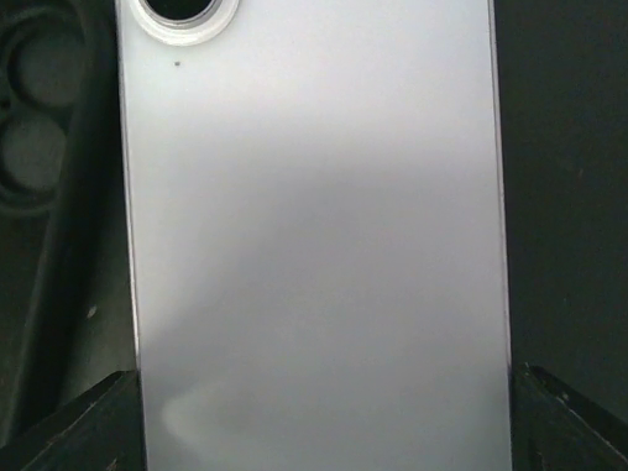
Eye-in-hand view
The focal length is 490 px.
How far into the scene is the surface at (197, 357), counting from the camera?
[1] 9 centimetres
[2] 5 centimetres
[1] 9 centimetres

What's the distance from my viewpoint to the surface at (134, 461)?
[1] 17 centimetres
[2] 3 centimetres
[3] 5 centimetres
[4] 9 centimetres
[4] 9 centimetres

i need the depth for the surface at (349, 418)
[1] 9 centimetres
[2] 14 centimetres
[1] 9 centimetres

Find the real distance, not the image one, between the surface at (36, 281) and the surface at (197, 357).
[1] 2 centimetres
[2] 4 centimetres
[2] 4 centimetres

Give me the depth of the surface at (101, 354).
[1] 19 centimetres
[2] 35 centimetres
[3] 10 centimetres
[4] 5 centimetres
[3] 10 centimetres

